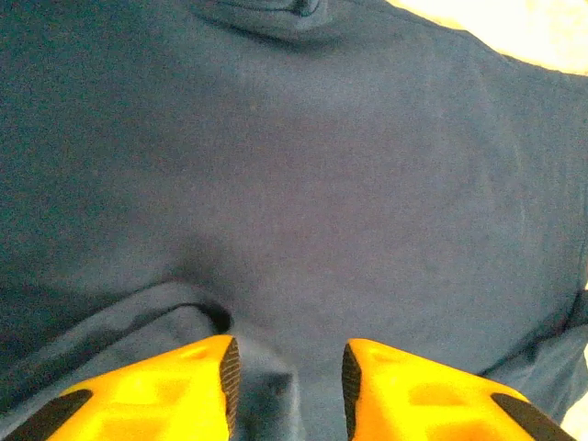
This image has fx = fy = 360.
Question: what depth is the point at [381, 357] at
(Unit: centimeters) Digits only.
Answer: 7.9

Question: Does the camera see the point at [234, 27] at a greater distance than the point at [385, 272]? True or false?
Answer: false

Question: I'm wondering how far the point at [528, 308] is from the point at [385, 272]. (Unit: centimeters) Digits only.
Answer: 19.8

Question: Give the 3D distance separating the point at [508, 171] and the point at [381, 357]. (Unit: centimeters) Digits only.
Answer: 24.9

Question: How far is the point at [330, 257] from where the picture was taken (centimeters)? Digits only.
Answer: 17.4

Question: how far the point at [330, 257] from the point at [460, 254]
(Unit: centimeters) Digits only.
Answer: 11.6

